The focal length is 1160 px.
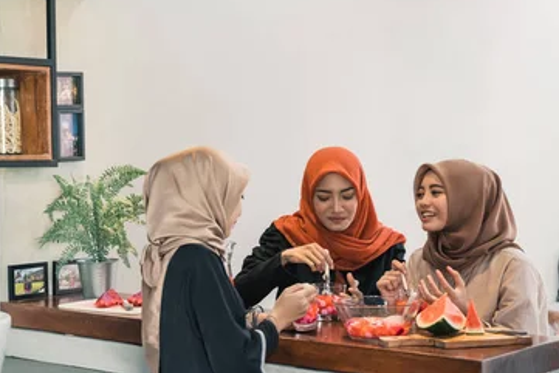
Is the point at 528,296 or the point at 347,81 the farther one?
the point at 347,81

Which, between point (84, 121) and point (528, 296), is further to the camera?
point (84, 121)

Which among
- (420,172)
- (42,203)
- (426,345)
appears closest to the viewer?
(426,345)

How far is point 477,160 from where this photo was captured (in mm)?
6067

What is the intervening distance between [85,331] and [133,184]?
4.40ft

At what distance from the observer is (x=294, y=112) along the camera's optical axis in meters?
5.26

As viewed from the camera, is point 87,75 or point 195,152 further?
point 87,75

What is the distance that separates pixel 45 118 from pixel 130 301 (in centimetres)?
64

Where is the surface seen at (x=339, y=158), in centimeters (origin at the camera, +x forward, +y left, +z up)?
(388, -20, 9)

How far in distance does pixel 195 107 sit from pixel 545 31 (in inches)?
98.0

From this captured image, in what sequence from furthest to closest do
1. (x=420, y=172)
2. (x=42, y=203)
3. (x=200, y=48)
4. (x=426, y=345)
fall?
1. (x=200, y=48)
2. (x=42, y=203)
3. (x=420, y=172)
4. (x=426, y=345)

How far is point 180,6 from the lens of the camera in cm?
490

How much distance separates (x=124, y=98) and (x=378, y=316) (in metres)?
2.05

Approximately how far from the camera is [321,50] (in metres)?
5.34

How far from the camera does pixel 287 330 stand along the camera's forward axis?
121 inches

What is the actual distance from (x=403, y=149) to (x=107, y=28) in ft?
5.92

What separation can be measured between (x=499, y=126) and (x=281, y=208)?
1.58 metres

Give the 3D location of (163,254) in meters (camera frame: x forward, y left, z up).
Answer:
(2.78, 0.28, -0.16)

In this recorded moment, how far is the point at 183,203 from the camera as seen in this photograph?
276cm

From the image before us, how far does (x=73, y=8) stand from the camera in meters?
4.32

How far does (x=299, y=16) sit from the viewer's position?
5282mm

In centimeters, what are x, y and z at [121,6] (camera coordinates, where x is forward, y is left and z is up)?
(460, 63, 72)

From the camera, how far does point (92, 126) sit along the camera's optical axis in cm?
450
